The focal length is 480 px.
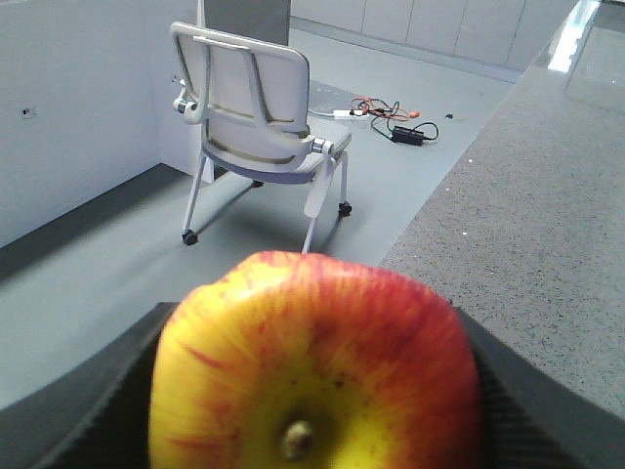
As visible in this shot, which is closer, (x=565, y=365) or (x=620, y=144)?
(x=565, y=365)

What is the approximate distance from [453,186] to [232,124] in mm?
869

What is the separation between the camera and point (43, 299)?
1.618 metres

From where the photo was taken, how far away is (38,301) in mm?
1613

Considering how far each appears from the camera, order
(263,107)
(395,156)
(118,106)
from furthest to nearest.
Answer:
(395,156) → (118,106) → (263,107)

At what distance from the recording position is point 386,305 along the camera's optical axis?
90 millimetres

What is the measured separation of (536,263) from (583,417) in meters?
0.623

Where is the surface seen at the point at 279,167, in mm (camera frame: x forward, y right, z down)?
(1541, -98, -166)

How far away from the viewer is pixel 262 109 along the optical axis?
1.376 m

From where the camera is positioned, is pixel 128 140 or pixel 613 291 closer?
pixel 613 291

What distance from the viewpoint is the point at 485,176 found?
2.693ft

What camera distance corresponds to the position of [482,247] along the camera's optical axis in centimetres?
66.2

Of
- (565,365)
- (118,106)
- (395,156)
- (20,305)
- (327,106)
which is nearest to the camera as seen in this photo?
(565,365)

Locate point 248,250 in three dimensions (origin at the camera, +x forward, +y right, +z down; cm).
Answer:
(188.2, -24.2, 12.3)

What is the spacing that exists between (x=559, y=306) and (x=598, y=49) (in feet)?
4.188

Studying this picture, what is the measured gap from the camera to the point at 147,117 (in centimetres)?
218.9

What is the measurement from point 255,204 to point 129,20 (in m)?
0.888

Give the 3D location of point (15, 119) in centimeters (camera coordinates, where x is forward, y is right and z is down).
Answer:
(167.6, -101.6, -34.4)

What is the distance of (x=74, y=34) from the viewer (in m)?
1.745

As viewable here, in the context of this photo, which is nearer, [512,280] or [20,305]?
[512,280]

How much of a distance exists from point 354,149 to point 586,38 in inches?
48.47

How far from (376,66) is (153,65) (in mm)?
2060

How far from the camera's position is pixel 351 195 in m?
2.239
